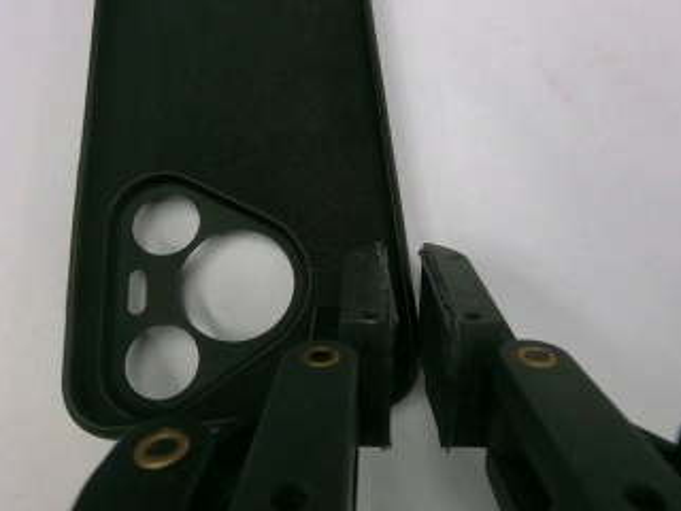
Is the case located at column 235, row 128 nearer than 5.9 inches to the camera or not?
Yep.
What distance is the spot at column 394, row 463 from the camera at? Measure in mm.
About 105 millimeters.
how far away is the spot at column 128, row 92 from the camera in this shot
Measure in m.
About 0.128 meters.
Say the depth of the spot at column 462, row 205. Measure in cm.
About 12.1 centimeters.
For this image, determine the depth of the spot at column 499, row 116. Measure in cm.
About 12.7 centimeters.
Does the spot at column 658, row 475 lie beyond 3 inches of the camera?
Nope.
